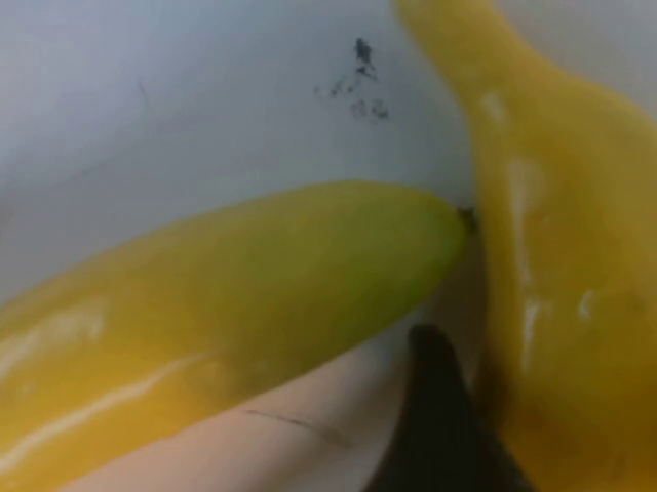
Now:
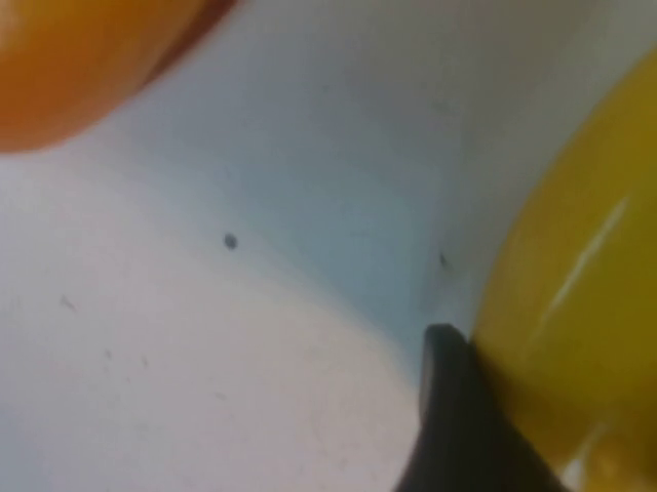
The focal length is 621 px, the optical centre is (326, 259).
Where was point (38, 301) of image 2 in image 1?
out of view
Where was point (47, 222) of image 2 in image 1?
out of view
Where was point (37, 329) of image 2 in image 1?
out of view
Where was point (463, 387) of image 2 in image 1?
on the gripper
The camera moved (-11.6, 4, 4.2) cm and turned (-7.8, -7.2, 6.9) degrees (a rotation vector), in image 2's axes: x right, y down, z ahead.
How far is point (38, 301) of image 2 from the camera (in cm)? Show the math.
Same point in image 1: out of view, so can't triangulate
Estimated depth ~ 16.9 cm
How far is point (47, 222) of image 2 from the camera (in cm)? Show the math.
Same point in image 1: out of view, so can't triangulate
Estimated depth ~ 16.2 cm
